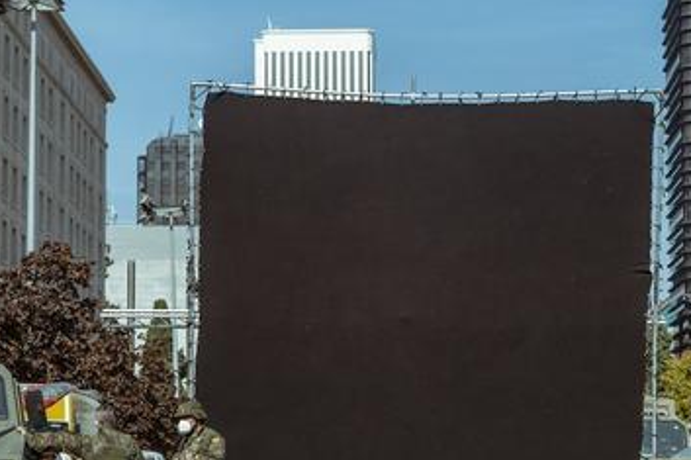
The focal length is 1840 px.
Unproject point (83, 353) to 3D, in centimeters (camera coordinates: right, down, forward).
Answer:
(-740, 348, 5199)

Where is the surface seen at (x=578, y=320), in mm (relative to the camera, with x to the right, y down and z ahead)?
(2851, 1102, 22458)

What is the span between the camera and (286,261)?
22.4m

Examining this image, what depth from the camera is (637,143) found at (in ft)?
74.6

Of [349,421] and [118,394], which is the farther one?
[118,394]

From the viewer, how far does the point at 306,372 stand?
2240 centimetres

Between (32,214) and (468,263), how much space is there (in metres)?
18.5

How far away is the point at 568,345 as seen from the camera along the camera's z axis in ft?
73.7

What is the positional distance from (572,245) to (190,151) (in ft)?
15.8

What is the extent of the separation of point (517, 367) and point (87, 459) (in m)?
6.94

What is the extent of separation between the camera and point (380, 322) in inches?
882

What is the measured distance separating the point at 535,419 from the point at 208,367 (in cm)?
404

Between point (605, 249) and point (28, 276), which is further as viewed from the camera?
point (28, 276)

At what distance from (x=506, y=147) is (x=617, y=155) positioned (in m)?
1.39

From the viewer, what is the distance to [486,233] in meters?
22.5

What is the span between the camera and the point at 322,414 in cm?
2240

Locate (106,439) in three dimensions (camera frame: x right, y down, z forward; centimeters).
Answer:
(-225, 197, 1732)

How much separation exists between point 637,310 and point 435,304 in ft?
8.06

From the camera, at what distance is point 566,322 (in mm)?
22444

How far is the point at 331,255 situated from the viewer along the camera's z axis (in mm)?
22472
